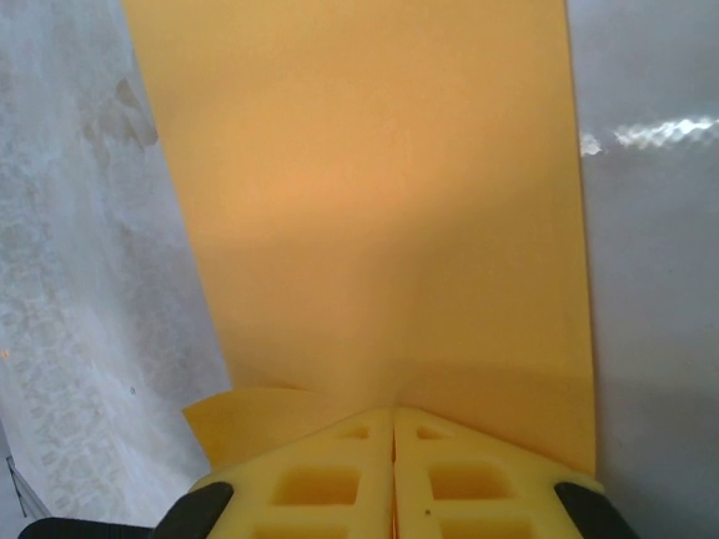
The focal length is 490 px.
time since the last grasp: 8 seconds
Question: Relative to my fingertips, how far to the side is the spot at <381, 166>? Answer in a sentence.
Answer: The arm's lateral step to align the jaws with the spot at <381, 166> is 0.3 centimetres to the left.

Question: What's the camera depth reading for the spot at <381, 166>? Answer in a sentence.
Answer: The range from the camera to the spot at <381, 166> is 8.1 centimetres.

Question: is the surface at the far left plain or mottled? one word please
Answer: mottled

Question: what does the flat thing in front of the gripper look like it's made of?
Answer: it looks like it's made of paper or a thin paper-like material.

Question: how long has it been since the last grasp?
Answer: it's been 8 seconds since the last grasp.

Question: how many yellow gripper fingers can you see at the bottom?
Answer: there are two yellow gripper fingers.

